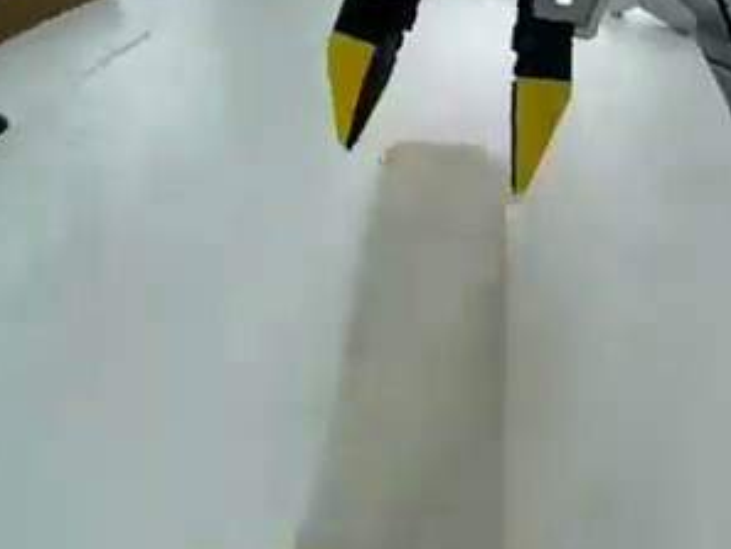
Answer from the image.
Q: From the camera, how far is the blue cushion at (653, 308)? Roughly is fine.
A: The camera can't see the blue cushion from here.
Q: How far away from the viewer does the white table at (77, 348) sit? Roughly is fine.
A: 209 millimeters
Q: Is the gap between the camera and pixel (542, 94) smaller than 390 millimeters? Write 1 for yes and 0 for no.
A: 1
